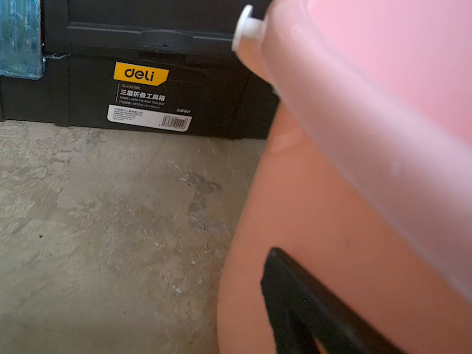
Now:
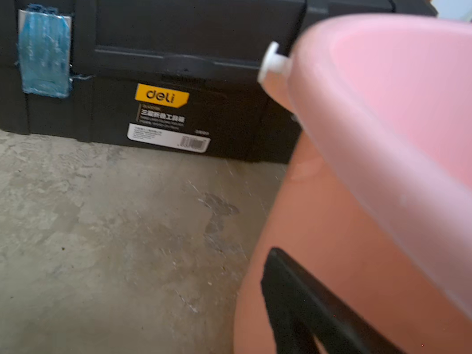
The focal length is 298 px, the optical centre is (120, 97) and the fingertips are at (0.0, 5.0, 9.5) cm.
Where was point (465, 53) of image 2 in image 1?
[446, 11]
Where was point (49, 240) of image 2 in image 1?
[26, 228]
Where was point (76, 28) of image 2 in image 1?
[45, 3]
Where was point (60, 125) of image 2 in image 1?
[36, 109]
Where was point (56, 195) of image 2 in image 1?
[33, 182]
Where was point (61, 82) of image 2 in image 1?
[34, 63]
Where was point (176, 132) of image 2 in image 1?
[157, 111]
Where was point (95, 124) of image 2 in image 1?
[73, 107]
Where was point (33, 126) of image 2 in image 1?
[8, 111]
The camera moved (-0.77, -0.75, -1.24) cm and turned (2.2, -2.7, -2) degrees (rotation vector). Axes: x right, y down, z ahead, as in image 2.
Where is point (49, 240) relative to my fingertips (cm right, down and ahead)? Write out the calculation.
Same point in image 1: (26, 228)
Lens distortion: small
Without the rotation = (26, 228) rotated by (-2.2, 2.7, 2) degrees = (35, 237)
Disparity in x = 35 - 49 = -14 px
Pixels from centre = 35 - 120 = -85 px
Depth = (focal length * move right - pixels from centre * move ahead) / disparity = (298 * (-0.77) - (-85) * (-1.24)) / (-14) = (-229.46 - 105.4) / (-14) = -334.86 / (-14) = 23.9 cm
Right of the camera ~ -5.6 cm
Down from the camera ~ 10.7 cm
Offset = (right, down, depth) - fingertips = (-5.6, 10.7, 23.9) - (0.0, 5.0, 9.5) = (-5.6, 5.7, 14.4) cm
Would closing now pinch that exact spot? no
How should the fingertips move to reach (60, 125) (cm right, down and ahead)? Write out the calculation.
Same point in image 1: (36, 109)
Lens distortion: small
Without the rotation = (36, 109) rotated by (-2.2, 2.7, 2) degrees = (50, 118)
Disparity in x = 50 - 60 = -10 px
Pixels from centre = 50 - 120 = -70 px
Depth = (focal length * move right - pixels from centre * move ahead) / disparity = (298 * (-0.77) - (-70) * (-1.24)) / (-10) = (-229.46 - 86.8) / (-10) = -316.26 / (-10) = 31.6 cm
Right of the camera ~ -6.4 cm
Down from the camera ~ 2.7 cm
Offset = (right, down, depth) - fingertips = (-6.4, 2.7, 31.6) - (0.0, 5.0, 9.5) = (-6.4, -2.3, 22.1) cm
Would closing now pinch that exact spot? no
